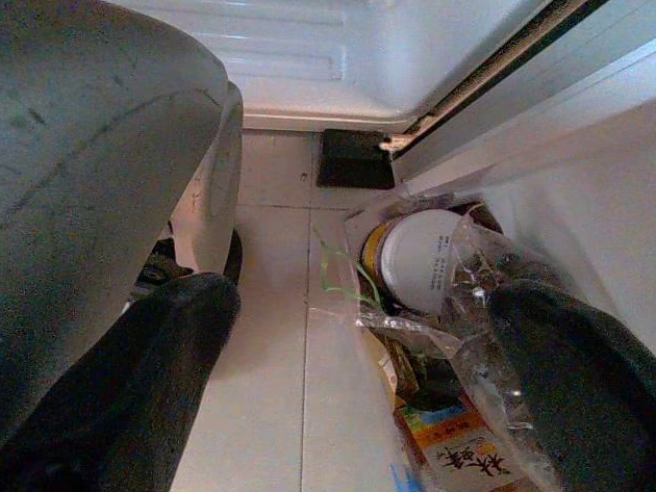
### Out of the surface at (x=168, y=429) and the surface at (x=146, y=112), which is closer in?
the surface at (x=168, y=429)

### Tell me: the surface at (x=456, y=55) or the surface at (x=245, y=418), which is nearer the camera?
the surface at (x=456, y=55)

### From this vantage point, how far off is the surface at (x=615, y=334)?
6.9 centimeters

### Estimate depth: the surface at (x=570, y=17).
17.6 centimeters

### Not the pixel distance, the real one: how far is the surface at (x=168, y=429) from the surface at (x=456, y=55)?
27.6 centimeters

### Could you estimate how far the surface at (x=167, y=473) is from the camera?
7.1 centimeters

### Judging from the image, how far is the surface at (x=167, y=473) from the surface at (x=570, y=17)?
21.4 centimeters

